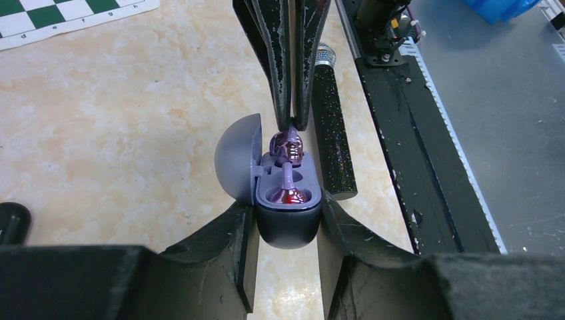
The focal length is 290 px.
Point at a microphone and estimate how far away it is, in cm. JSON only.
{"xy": [336, 165], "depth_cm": 34.9}
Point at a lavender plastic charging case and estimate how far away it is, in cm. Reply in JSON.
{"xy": [248, 171], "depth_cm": 10.8}
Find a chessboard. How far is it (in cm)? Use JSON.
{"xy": [34, 19], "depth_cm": 38.8}
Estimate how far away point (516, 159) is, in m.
0.447
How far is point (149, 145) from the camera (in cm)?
34.6
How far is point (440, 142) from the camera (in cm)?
43.2
